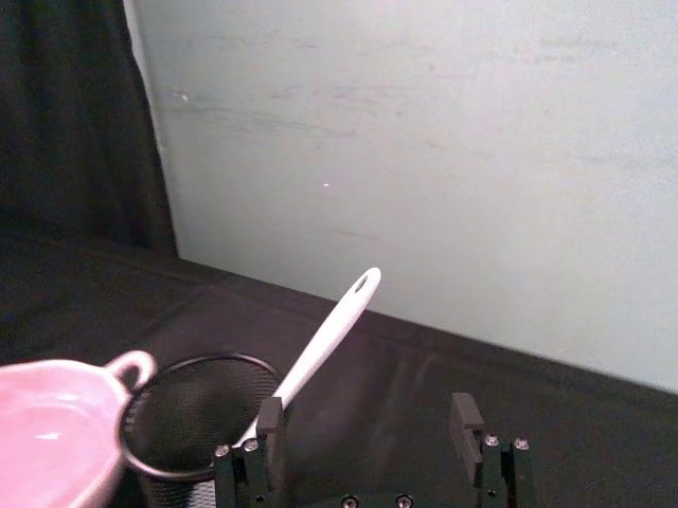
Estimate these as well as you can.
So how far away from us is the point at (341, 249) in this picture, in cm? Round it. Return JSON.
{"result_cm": 84}
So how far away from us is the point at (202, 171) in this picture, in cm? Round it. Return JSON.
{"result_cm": 91}
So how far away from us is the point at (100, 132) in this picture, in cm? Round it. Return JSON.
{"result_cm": 85}
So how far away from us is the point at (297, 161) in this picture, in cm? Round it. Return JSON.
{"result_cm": 80}
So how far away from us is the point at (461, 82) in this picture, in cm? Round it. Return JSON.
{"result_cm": 62}
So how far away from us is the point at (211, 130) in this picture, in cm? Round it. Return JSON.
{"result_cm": 86}
